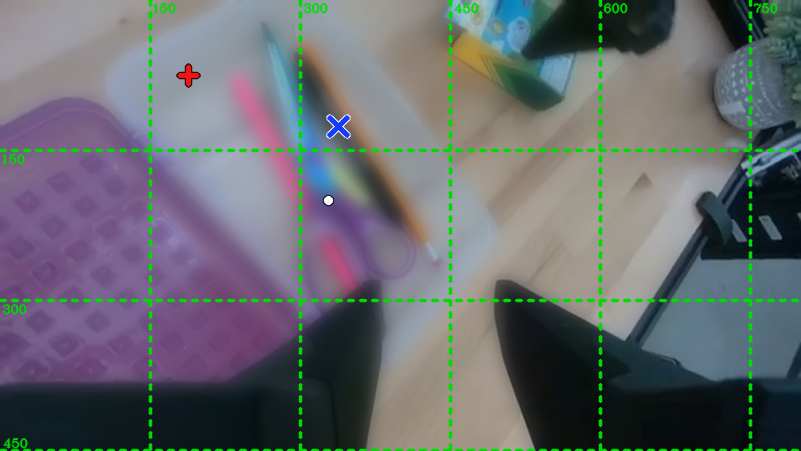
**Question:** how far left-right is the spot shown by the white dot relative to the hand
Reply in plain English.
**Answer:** 0.057 m left, roughly.

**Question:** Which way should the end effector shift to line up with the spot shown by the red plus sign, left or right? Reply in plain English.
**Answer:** From what I can see, left.

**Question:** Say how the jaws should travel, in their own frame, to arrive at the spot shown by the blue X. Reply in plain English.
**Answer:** You'd move 0.054 m left, 0.028 m up and 0.181 m forward.

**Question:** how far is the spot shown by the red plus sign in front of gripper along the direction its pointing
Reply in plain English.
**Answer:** The spot shown by the red plus sign: 0.163 m.

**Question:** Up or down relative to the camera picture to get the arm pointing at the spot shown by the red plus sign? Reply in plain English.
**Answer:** Up, toward the spot shown by the red plus sign.

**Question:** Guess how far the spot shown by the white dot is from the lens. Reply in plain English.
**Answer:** Estimated at 0.249 m.

